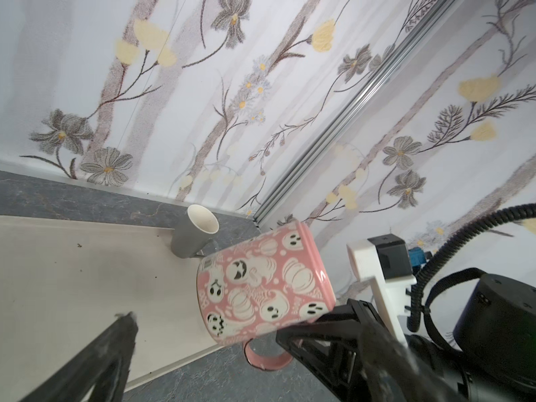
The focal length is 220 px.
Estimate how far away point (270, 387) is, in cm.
44.0
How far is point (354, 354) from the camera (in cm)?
20.6
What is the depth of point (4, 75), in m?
0.359
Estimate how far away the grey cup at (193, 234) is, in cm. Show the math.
Physical size ≈ 12.1 cm
Edge pixels: (179, 257), (208, 210)
Size in the image = √((208 − 179)² + (257 − 210)²) = 55 px
Depth = focal length × physical size / size in the image = 220 × 12.1 / 55 = 48.4 cm
